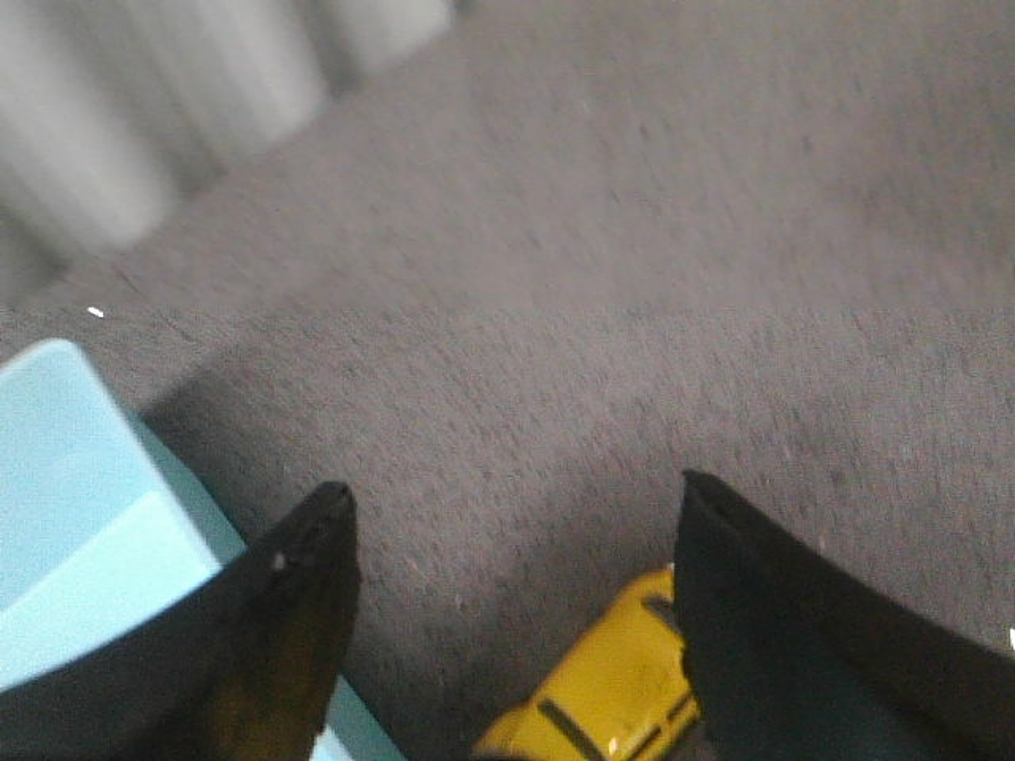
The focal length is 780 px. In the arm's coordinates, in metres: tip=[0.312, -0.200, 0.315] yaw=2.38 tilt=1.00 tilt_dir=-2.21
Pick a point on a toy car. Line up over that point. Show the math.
Toy car: pixel (614, 701)
Where the gripper would land: (583, 751)
Error right in the image ≈ 0.010 m
Error up in the image ≈ 0.014 m
Image right, in the arm's axes = (cos(yaw), sin(yaw)) = (cos(2.38), sin(2.38)) = (-0.724, 0.690)
Image up, in the arm's axes = (-sin(yaw), cos(yaw)) = (-0.690, -0.724)
Move = error right × image right + error up × image up = 0.010 × (-0.724, 0.690) + 0.014 × (-0.690, -0.724) = (-0.017, -0.003) m
Target = tip + move = (0.312, -0.200) + (-0.017, -0.003) = (0.295, -0.203) m
Length of the move = √((-0.017)² + (-0.003)²) = 0.017 m
Lined up before the move (within 0.02 m)? 0.017 < 0.02, so yes
